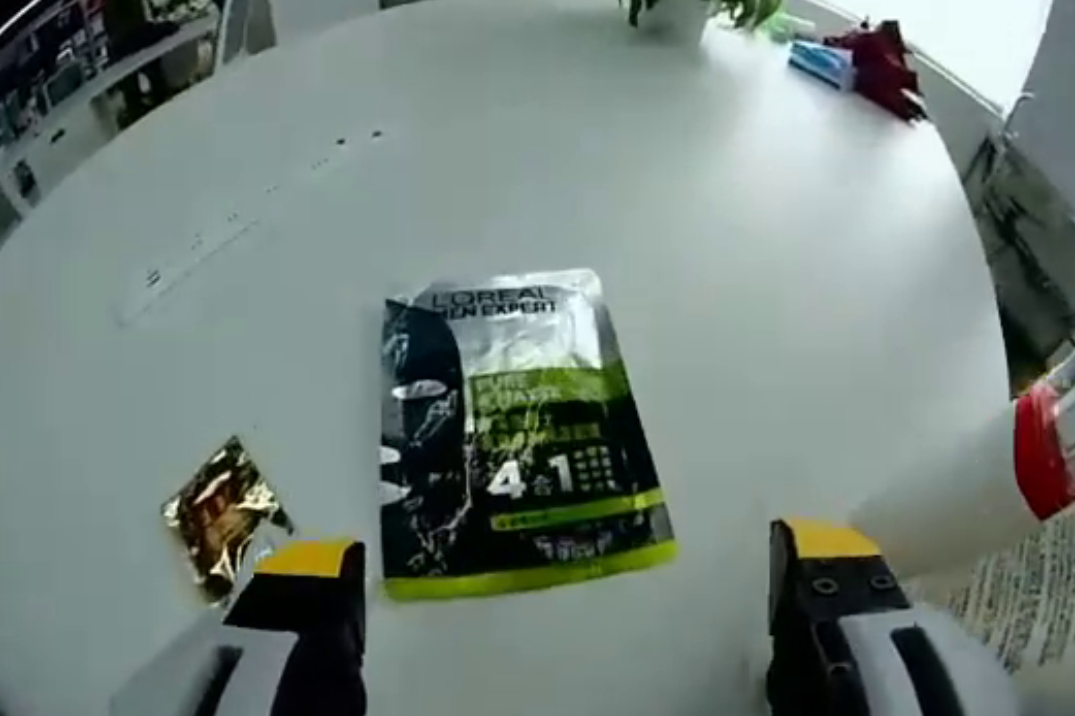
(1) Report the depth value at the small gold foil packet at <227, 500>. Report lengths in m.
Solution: Approximately 0.148 meters
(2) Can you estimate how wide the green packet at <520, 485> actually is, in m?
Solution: Approximately 0.114 meters
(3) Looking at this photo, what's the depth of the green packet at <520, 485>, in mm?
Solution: Approximately 171 millimeters
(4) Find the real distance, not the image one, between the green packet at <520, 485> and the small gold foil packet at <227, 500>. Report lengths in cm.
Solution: Approximately 14.1 centimeters
